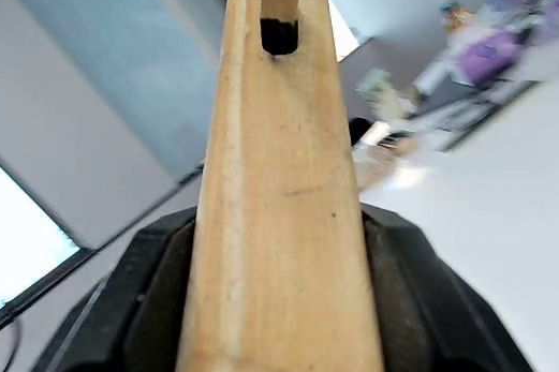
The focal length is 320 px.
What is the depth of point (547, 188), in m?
0.371
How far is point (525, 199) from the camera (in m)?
0.379
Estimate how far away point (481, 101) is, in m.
0.688
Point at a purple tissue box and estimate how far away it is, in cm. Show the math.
Position in the image: (494, 54)
Endpoints: (480, 41), (499, 71)
Span in the image = sqrt((499 - 480)^2 + (71 - 41)^2) = 36 px
Actual span ≈ 7.9 cm
Depth = focal length * actual span / span in the image = 320 * 7.9 / 36 = 70.2 cm
